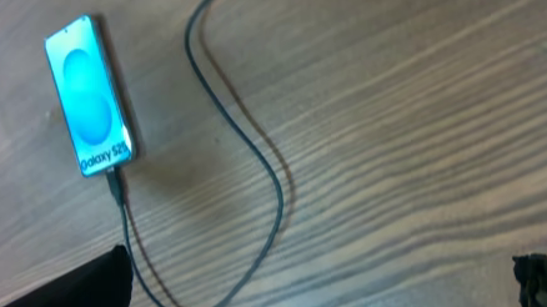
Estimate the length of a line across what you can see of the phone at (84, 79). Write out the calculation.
True span ≈ 14.4 cm
Edges: (68, 25), (110, 167)
Apparent span = √((110 - 68)² + (167 - 25)²) = 148 px
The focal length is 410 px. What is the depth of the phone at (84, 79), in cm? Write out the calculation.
Distance from the camera = focal length · true span / apparent span = 410 · 14.4 / 148 = 39.9 cm
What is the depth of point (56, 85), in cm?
39.7
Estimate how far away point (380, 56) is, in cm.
29.8
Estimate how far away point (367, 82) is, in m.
0.302
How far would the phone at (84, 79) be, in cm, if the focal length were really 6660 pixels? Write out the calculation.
Distance from the camera = focal length · true span / apparent span = 6660 · 14.4 / 148 = 648.0 cm
